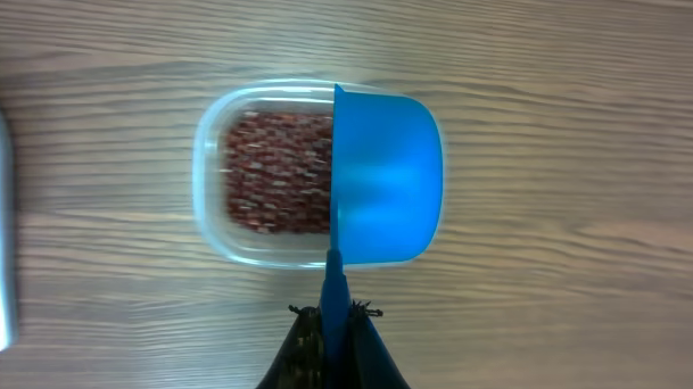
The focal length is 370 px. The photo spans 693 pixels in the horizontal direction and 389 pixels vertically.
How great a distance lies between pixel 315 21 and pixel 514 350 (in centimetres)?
34.5

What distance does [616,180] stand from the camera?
34.3cm

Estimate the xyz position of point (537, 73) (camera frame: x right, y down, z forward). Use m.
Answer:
(0.167, -0.106, 0.321)

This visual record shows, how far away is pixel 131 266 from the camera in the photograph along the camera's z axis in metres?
0.291

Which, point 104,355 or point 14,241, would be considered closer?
point 14,241

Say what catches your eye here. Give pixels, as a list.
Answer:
- clear tub (267, 172)
- small blue scoop (384, 179)

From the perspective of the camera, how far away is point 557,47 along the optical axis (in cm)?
32.0

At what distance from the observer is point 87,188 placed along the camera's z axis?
28.0 cm

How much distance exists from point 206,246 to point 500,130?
26.7 centimetres

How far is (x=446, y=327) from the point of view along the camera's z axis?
0.336 m

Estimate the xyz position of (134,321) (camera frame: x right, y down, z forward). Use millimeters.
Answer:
(-172, 103, 297)

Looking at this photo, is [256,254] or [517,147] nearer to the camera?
[256,254]

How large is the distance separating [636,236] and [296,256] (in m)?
0.325

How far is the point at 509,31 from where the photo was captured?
31.3 cm

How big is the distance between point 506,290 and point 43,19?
1.420ft

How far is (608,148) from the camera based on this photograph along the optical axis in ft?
1.110

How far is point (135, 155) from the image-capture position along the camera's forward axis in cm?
28.2

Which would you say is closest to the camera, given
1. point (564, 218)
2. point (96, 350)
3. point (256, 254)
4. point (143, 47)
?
point (256, 254)
